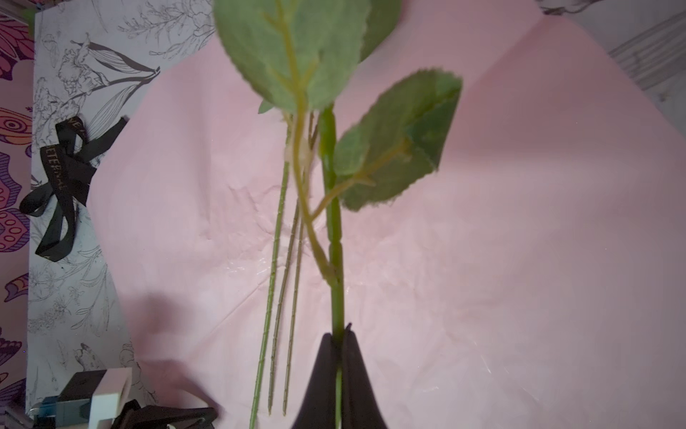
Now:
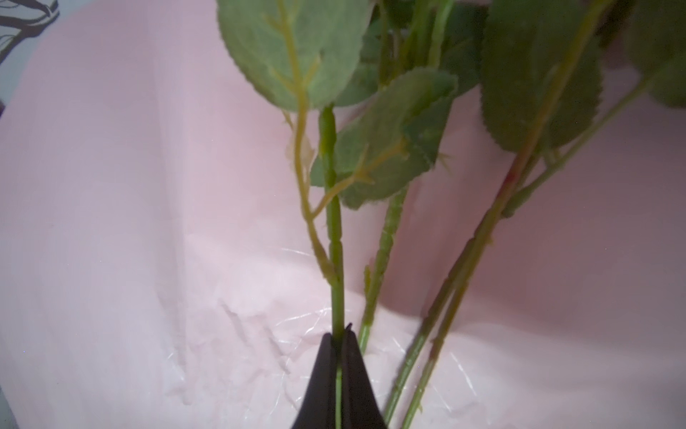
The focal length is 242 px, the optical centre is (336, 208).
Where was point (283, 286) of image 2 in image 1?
[252, 168]
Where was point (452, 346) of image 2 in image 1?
[317, 174]
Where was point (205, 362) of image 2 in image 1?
[218, 219]
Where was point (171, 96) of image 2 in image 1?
[206, 97]
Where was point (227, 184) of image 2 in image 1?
[229, 128]
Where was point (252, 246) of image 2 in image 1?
[239, 153]
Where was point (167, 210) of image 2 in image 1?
[203, 147]
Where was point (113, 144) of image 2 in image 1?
[180, 123]
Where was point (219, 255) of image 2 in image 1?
[225, 162]
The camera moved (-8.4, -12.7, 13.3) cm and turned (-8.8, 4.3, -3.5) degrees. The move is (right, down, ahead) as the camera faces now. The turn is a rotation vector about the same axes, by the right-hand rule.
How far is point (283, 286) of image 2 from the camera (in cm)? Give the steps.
Same point in image 1: (252, 168)
Lens distortion: small
Without the rotation = (252, 168) rotated by (8.8, -4.3, 3.5) degrees = (231, 121)
Shift in y = 121 − 286 = -165 px
Pixels from centre = 121 − 208 = -87 px
Depth = (focal length × move down − pixels from centre × move ahead) ÷ shift = (242 × (-12.7) − (-87) × 13.3) ÷ (-165) = (-3073.4 − (-1157.1)) ÷ (-165) = -1916.3 ÷ (-165) = 11.6 cm
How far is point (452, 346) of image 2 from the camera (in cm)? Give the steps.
Same point in image 1: (317, 174)
Lens distortion: small, but non-square pixels can throw off triangulation
Estimated depth ≈ 10.3 cm
